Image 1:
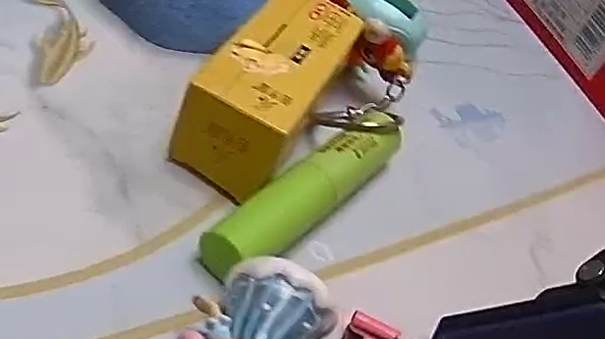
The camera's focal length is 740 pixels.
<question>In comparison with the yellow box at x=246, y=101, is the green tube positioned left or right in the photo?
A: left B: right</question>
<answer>B</answer>
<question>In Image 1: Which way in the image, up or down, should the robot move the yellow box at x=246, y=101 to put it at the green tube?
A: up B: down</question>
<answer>B</answer>
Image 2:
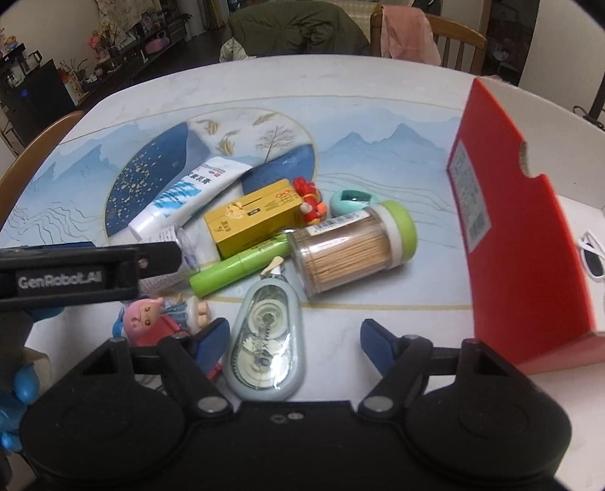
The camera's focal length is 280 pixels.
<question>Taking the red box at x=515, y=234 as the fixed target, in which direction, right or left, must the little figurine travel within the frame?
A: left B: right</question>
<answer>B</answer>
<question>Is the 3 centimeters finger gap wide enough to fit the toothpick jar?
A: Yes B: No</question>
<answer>B</answer>
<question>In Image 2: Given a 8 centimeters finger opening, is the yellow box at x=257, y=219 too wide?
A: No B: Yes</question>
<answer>A</answer>
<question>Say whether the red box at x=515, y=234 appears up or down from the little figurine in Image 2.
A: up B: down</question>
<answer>A</answer>
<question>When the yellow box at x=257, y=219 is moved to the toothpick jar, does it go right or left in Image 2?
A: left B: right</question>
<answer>B</answer>
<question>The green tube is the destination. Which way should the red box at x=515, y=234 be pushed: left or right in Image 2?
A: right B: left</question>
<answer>B</answer>
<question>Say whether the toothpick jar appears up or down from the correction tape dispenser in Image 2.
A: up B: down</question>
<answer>A</answer>
